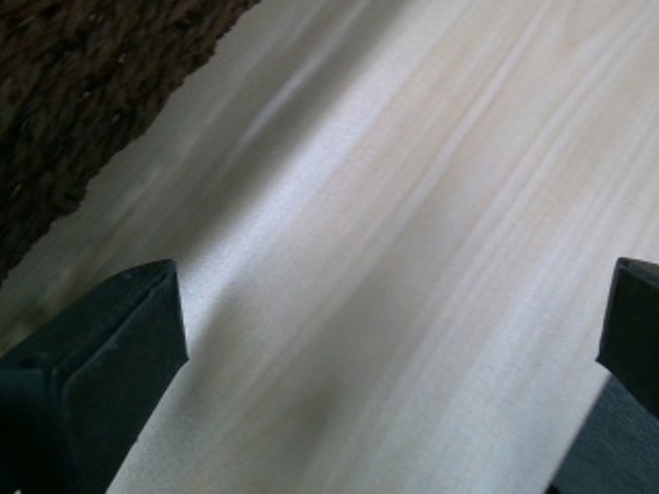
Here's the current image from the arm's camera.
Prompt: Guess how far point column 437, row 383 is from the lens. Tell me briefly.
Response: Approximately 13.1 cm.

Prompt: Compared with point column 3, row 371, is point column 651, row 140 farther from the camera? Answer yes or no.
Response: Yes

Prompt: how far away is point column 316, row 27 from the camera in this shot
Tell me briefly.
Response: Looks like 14.1 cm.

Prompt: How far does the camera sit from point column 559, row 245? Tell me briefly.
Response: 14.2 cm or so.

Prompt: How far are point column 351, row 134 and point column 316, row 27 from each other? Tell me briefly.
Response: Around 3.6 cm.

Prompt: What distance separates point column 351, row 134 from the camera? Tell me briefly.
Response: Point column 351, row 134 sits about 13.7 cm away.

